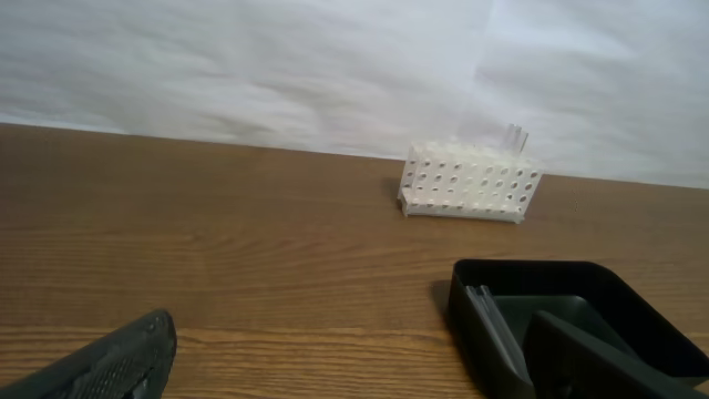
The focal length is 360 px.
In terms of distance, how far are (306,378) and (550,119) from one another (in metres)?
0.63

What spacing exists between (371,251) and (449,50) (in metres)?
0.37

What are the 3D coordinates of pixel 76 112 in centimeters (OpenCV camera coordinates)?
(-43.6, -14.2, 57.5)

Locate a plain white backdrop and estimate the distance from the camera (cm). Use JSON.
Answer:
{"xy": [222, 67], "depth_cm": 56.2}

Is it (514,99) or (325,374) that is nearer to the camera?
(325,374)

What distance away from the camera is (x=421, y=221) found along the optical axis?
0.50 metres

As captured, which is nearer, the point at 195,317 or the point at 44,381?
the point at 44,381

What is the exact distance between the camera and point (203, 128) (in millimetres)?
610

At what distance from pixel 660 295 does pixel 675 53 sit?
45.7 cm

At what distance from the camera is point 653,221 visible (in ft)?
1.97

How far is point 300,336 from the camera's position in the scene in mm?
305

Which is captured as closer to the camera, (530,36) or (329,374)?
(329,374)

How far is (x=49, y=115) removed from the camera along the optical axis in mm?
574

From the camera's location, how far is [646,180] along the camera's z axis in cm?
75.4

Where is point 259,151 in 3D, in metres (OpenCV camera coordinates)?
(-0.149, -0.084, 0.617)

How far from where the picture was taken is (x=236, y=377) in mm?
265

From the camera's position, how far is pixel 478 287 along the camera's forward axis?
1.197 ft

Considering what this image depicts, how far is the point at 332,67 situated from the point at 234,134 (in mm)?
204
